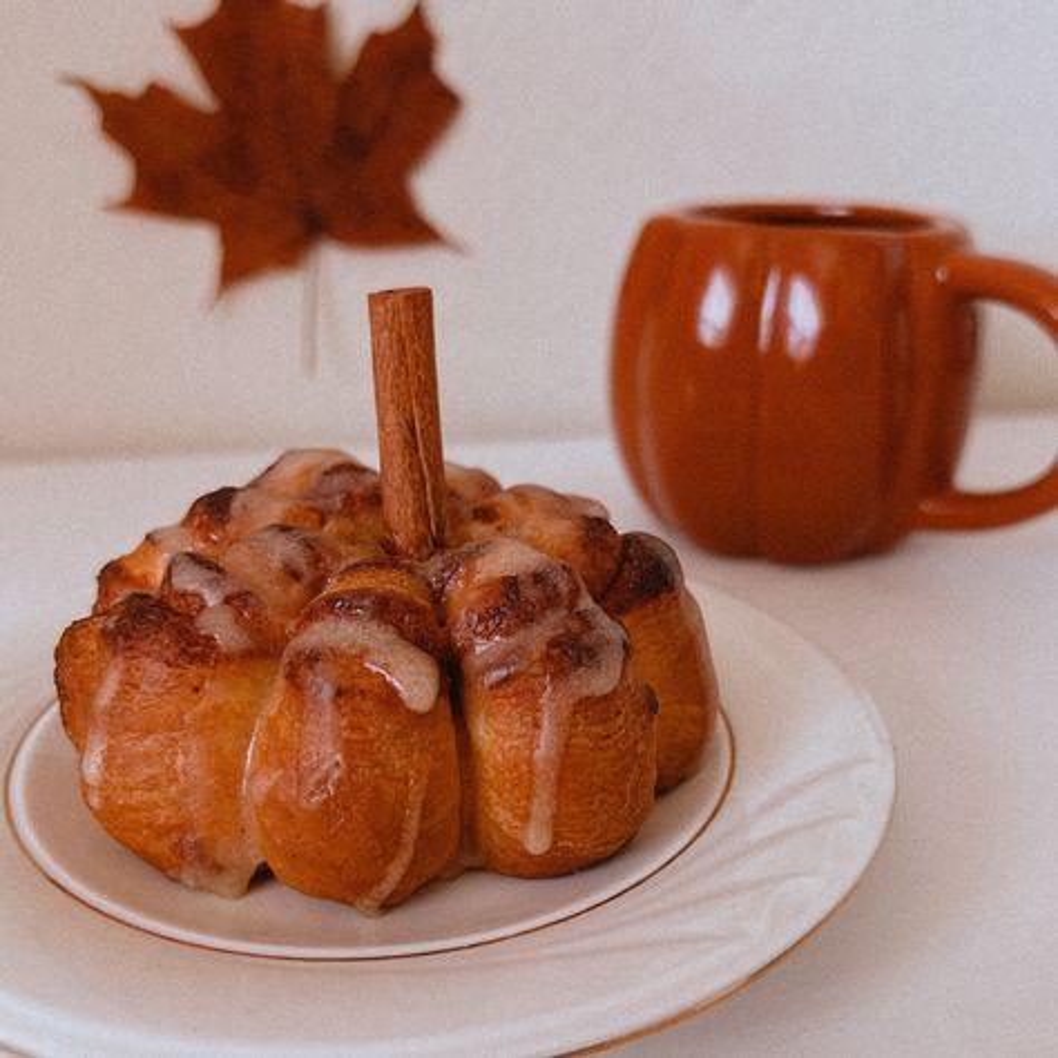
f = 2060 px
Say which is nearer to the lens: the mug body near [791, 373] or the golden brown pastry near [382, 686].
The golden brown pastry

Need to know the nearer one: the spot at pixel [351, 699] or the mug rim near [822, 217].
The spot at pixel [351, 699]

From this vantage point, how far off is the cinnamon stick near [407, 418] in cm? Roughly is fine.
Roughly 41 cm

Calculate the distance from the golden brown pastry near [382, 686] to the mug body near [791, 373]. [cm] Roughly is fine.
Roughly 19 cm

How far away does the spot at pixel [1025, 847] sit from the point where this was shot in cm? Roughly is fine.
Roughly 41 cm

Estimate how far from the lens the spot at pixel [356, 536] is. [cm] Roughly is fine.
Roughly 42 cm

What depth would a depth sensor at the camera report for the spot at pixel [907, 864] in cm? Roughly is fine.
Roughly 40 cm

